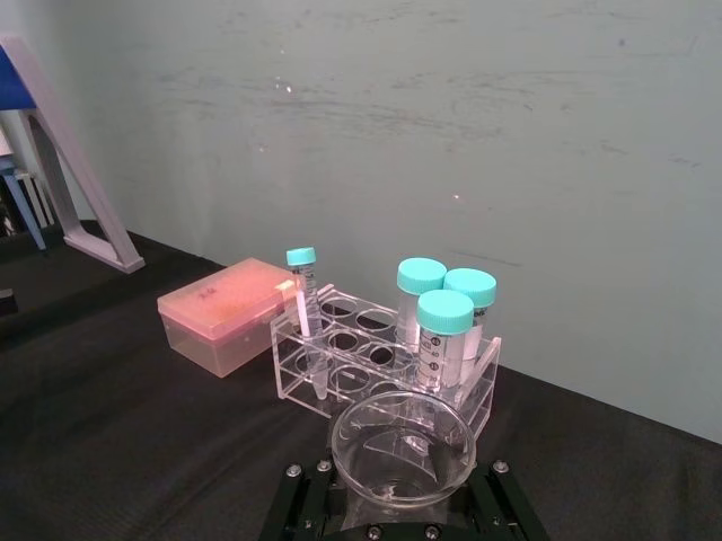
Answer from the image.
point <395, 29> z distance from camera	0.64 meters
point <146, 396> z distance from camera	0.38 meters
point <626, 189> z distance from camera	0.55 meters
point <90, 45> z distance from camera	1.06 meters
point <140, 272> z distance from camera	0.59 meters
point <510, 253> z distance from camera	0.67 meters
